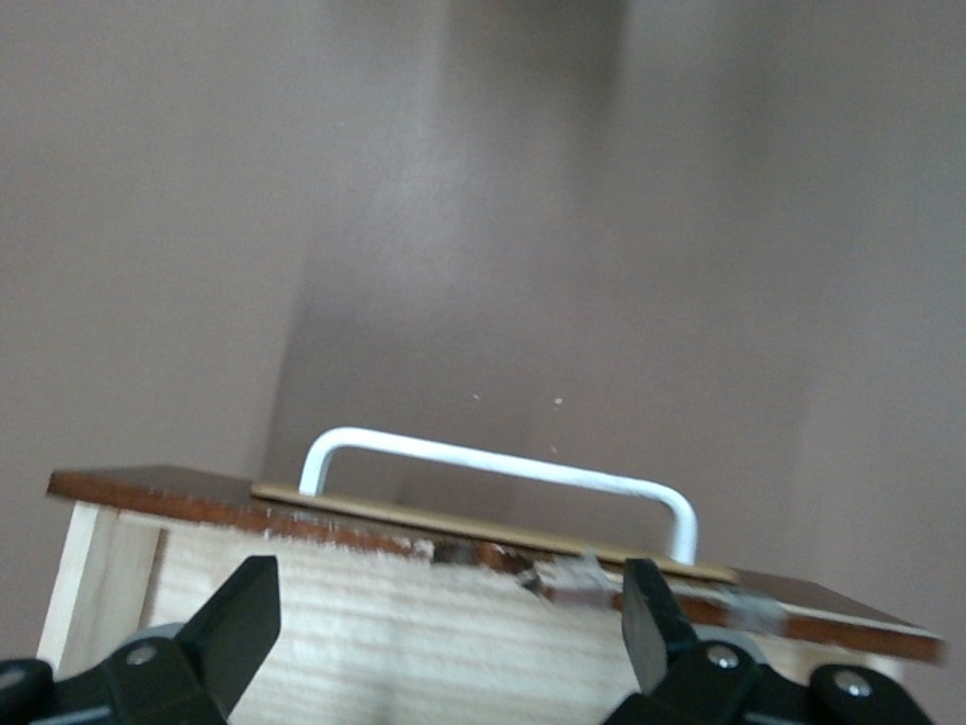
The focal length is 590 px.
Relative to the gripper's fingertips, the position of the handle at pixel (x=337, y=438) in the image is higher.
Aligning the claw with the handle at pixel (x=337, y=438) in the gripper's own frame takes 54 mm to the left and 25 mm up.
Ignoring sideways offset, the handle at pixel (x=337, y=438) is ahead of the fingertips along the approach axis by 89 mm.
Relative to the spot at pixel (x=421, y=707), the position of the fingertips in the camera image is higher.
